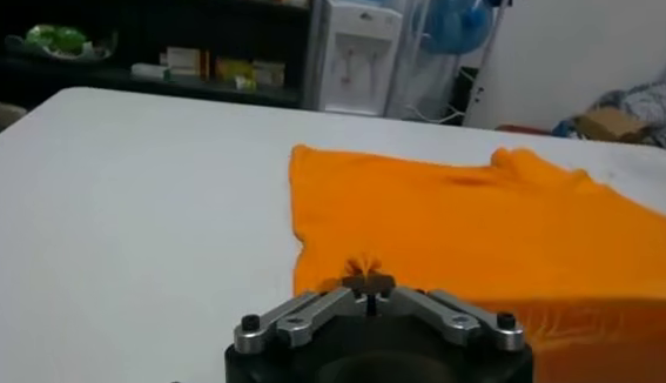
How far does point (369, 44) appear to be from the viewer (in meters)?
1.554

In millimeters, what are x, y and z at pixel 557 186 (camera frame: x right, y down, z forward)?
(345, -8, 583)

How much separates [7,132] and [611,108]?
2611 millimetres

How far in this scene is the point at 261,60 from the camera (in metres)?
1.836

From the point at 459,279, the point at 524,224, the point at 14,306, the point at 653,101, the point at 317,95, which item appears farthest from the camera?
the point at 653,101

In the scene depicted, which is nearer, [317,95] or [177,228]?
[177,228]

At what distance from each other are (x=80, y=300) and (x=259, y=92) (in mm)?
1502

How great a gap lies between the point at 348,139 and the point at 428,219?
215 millimetres

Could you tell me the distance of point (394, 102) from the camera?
1.992m

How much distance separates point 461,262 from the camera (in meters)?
0.389

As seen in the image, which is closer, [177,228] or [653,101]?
[177,228]

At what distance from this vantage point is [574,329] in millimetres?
285

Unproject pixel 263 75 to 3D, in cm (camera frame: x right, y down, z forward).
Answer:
(-31.8, -53.3, 179.5)

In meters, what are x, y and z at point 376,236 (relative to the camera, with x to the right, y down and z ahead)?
(0.046, 0.047, 0.407)

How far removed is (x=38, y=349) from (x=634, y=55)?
9.136 feet

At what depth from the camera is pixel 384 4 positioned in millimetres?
1601

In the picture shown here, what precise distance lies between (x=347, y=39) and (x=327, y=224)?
1288 millimetres

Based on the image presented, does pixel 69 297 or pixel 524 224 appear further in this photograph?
pixel 524 224

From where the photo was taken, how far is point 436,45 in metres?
1.628

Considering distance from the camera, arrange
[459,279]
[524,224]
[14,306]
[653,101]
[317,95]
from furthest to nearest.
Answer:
[653,101]
[317,95]
[524,224]
[459,279]
[14,306]

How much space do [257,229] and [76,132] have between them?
30.0 cm

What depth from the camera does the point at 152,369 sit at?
25.3 cm

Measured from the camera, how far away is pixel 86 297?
0.964 feet
